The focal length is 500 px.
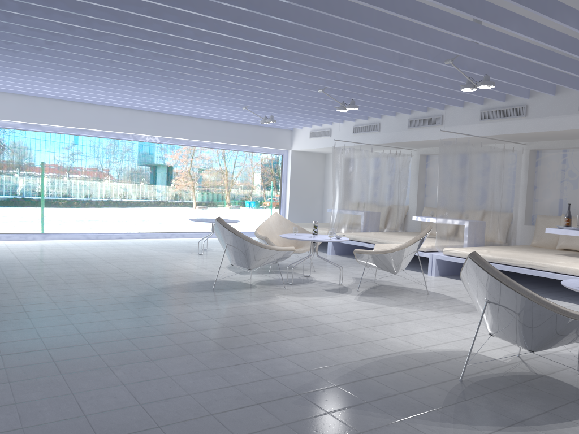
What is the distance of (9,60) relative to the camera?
605 centimetres

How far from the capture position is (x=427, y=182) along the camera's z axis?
31.8ft

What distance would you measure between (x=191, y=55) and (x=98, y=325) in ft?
10.4

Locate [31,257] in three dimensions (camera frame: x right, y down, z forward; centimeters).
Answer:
(-347, 55, 674)

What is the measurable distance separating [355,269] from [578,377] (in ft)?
13.6

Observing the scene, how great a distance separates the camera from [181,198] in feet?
39.0

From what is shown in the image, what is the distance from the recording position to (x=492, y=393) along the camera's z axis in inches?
108

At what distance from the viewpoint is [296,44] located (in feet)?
16.4

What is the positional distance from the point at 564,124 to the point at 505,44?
2326 millimetres

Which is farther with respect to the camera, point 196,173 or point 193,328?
point 196,173

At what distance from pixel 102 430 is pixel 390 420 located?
4.24 feet

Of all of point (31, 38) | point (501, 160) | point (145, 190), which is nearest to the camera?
point (31, 38)

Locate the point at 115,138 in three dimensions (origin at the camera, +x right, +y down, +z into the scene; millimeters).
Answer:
(-3248, -1473, 9367)

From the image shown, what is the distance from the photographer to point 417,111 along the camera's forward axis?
8376 millimetres

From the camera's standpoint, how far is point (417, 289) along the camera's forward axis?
5.75 meters

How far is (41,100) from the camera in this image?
8.49 m

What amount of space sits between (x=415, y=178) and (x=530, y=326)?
23.4 feet

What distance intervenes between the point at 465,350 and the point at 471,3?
257 cm

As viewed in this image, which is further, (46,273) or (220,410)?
(46,273)

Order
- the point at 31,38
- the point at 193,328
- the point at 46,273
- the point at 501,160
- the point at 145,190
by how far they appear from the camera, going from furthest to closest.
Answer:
the point at 145,190, the point at 501,160, the point at 46,273, the point at 31,38, the point at 193,328

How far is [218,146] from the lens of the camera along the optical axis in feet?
34.6

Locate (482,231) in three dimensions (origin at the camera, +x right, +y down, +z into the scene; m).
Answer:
(2.84, 0.22, 7.39)

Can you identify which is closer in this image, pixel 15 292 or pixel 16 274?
pixel 15 292
